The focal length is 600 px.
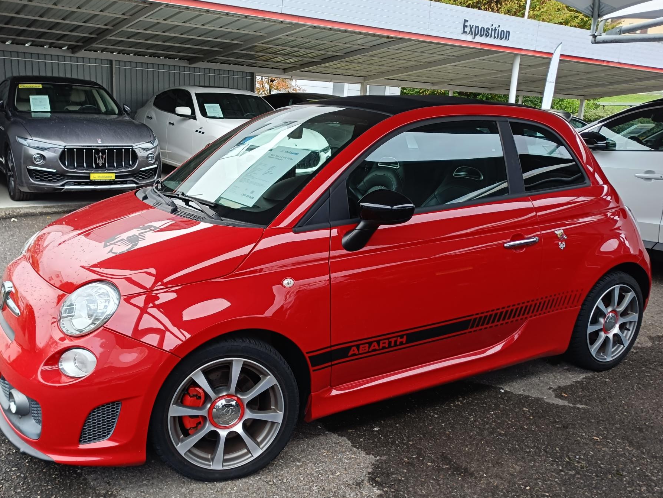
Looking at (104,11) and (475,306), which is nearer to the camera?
(475,306)

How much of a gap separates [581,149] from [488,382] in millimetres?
1564

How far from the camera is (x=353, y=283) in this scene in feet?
9.08

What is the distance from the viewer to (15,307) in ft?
8.42

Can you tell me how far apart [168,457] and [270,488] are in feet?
1.55

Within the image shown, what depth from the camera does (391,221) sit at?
269 centimetres

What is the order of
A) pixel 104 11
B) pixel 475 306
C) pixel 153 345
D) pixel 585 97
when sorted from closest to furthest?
1. pixel 153 345
2. pixel 475 306
3. pixel 104 11
4. pixel 585 97

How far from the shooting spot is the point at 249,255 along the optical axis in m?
2.55

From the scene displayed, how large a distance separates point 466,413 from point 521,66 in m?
15.3

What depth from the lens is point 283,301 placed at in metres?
2.57

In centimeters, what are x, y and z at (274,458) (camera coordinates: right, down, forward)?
(-26, 96, 274)

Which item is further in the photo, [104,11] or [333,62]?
[333,62]

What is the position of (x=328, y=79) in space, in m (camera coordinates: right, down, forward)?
(-0.10, -5.35, 19.21)

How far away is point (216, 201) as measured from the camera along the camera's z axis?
302cm

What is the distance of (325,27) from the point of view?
402 inches

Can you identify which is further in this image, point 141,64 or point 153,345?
point 141,64

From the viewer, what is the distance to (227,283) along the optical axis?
2467 mm

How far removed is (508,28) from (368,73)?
6182 millimetres

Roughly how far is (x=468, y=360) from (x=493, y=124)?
1324 millimetres

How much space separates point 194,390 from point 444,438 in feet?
4.45

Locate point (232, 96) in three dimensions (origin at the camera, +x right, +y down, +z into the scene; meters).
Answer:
(-1.89, -2.91, 11.46)

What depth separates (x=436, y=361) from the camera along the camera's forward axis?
3.22 m

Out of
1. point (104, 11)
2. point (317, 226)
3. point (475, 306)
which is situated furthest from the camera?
point (104, 11)
